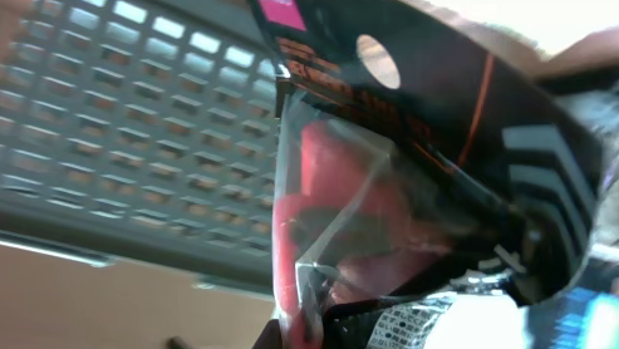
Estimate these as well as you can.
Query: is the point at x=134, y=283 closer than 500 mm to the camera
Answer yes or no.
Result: no
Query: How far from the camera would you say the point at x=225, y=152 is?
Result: Around 403 mm.
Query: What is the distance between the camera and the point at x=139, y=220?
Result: The point at x=139, y=220 sits about 368 mm away.
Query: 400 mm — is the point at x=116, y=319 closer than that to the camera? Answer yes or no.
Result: no
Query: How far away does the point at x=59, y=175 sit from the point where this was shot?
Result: I'd estimate 349 mm.
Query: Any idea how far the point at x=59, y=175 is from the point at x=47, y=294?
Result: Around 580 mm, point to point.
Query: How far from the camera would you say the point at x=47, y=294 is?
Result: Estimated at 784 mm.
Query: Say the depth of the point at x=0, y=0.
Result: I'd say 359 mm.
